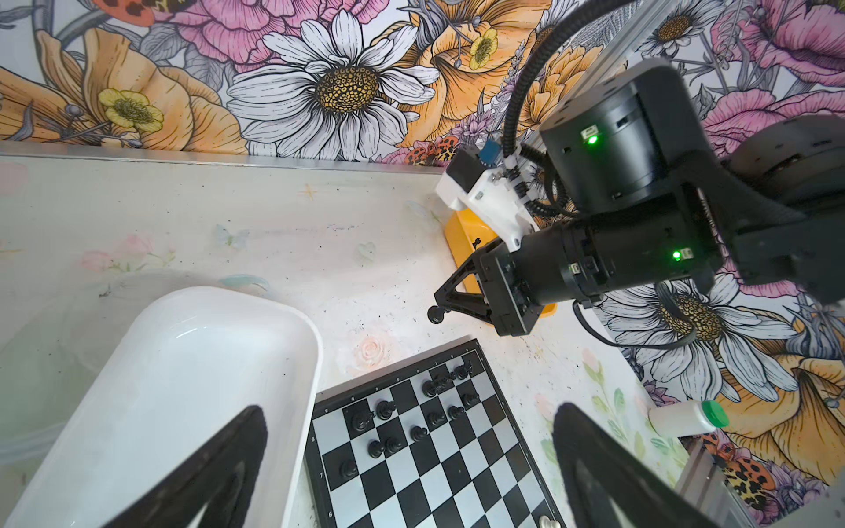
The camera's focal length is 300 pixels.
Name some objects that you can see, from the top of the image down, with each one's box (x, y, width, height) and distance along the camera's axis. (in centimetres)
white plastic tray: [6, 287, 317, 241]; 31.2 cm
black and white chessboard: [305, 340, 257, 188]; 36.5 cm
white bottle green cap: [701, 400, 29, 28]; 51.8 cm

